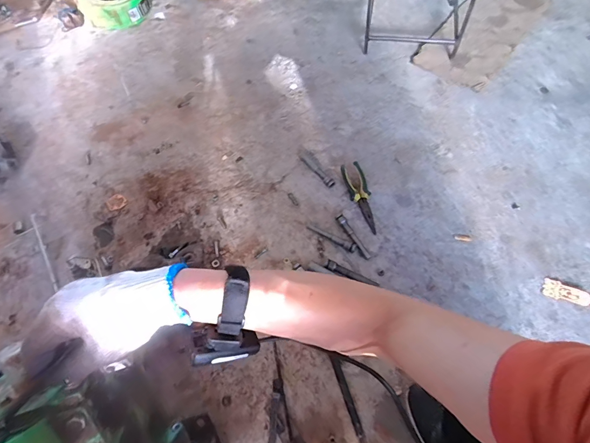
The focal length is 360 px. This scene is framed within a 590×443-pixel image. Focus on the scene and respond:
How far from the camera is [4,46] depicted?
1291 mm

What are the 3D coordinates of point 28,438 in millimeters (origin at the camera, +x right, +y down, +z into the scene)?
(-242, 197, 321)

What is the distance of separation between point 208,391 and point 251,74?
948 mm

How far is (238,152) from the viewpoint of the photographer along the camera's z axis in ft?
3.40

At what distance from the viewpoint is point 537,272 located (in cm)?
82.4

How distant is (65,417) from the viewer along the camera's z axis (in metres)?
0.35

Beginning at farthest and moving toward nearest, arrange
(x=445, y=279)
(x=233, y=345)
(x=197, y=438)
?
(x=445, y=279), (x=197, y=438), (x=233, y=345)

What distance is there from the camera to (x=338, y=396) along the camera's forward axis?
725 millimetres

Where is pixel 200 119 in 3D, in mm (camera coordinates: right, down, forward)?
(-291, -313, 1099)

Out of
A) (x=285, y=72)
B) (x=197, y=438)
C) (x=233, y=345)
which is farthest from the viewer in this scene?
(x=285, y=72)

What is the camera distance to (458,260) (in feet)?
2.78

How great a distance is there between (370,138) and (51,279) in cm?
89.9

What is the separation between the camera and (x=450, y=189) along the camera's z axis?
3.052ft

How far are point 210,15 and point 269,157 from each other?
698 mm

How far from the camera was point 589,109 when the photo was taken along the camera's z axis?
3.305 ft

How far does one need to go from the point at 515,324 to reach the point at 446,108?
616mm

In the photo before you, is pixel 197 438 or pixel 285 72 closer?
pixel 197 438

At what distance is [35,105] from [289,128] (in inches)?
32.43

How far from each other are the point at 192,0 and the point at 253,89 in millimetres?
588

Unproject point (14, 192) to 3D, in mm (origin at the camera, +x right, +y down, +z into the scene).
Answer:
(-757, -77, 955)

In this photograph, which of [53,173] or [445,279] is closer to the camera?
[445,279]

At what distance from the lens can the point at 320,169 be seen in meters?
0.98

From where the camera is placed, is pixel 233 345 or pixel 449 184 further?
pixel 449 184
